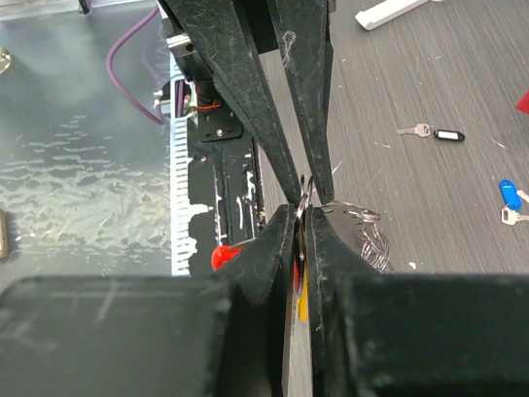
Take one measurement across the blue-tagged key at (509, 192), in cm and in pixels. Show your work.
Actual size: about 4.7 cm
Opposite edges: (504, 180), (517, 211)
Size in the image = sqrt((517 - 504)^2 + (211 - 180)^2) = 34 px
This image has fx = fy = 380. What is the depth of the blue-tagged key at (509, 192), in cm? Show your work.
Distance from the camera = focal length * actual size / size in the image = 380 * 4.7 / 34 = 52.5 cm
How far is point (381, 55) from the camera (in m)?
0.672
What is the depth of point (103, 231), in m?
0.552
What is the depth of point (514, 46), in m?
0.670
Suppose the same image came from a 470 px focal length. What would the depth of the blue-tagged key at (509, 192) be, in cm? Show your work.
Distance from the camera = focal length * actual size / size in the image = 470 * 4.7 / 34 = 65.0 cm
